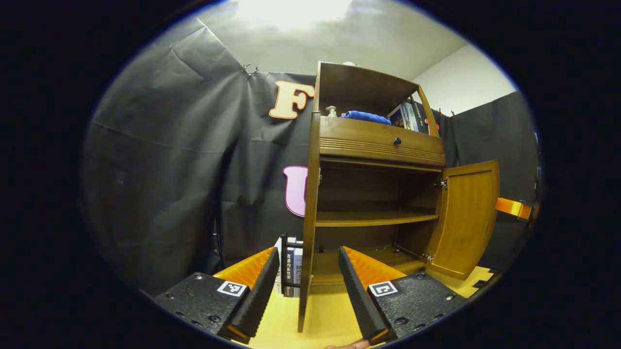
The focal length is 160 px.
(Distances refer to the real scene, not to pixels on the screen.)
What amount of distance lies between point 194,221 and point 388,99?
1.176 meters

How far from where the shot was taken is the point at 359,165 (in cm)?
48.6

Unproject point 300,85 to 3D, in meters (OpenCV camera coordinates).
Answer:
(-0.055, -0.672, 0.833)

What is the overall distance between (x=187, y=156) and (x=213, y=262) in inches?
22.13

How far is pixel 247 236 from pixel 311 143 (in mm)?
630

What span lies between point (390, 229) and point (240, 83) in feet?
4.324

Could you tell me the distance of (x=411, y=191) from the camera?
0.686 metres

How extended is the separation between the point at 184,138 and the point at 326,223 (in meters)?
0.591

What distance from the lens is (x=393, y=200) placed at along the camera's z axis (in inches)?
31.12

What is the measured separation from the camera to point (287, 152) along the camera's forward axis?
0.832 m

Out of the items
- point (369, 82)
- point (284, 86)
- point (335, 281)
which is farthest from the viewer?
point (284, 86)

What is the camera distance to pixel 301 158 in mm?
830

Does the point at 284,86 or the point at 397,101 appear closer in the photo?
the point at 397,101

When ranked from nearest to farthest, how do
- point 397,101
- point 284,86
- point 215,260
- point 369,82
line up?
point 215,260 < point 369,82 < point 397,101 < point 284,86

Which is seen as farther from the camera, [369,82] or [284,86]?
[284,86]

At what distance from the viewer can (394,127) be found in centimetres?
46.2

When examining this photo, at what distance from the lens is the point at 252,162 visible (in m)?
0.755

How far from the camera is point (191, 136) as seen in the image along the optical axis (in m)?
0.436

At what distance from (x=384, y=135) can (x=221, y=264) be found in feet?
3.138

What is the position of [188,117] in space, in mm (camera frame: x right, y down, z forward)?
(-454, -257, 410)

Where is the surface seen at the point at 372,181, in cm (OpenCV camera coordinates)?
(35.0, 2.4, 80.2)

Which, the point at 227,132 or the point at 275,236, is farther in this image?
the point at 275,236

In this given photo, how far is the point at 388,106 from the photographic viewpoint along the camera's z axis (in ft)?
2.564
